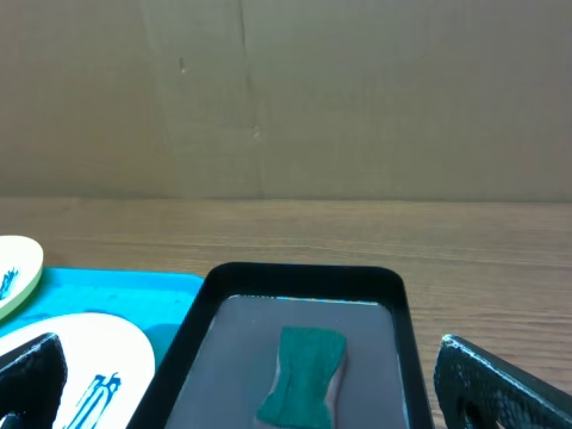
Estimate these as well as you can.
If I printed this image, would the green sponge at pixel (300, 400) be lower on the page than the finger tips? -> Yes.
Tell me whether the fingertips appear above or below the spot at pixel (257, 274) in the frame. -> Below.
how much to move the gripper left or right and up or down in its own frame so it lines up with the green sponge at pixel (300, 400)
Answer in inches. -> 1.4 inches to the right and 6.0 inches down.
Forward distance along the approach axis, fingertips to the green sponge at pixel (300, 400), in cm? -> About 11.3 centimeters.
